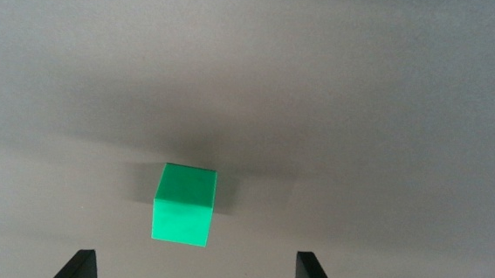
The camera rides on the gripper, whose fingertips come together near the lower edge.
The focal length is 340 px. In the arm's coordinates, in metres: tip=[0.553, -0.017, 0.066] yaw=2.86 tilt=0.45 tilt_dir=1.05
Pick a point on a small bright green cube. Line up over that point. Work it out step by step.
Small bright green cube: at (183, 202)
Going straight down, the gripper lands at: (207, 215)
Error right in the picture ~ -0.014 m
Error up in the picture ~ 0.008 m
Picture right, in the arm's axes = (cos(yaw), sin(yaw)) = (cos(2.86), sin(2.86)) = (-0.961, 0.278)
Picture up, in the arm's axes = (-sin(yaw), cos(yaw)) = (-0.278, -0.961)
Move = error right * picture right + error up * picture up = -0.014 * (-0.961, 0.278) + 0.008 * (-0.278, -0.961) = (0.011, -0.012) m
Goal = tip + move = (0.553, -0.017) + (0.011, -0.012) = (0.564, -0.029) m
Length of the move = sqrt(0.011**2 + (-0.012)**2) = 0.016 m
Lined up before moving (within 0.02 m)? 0.016 < 0.02, so yes
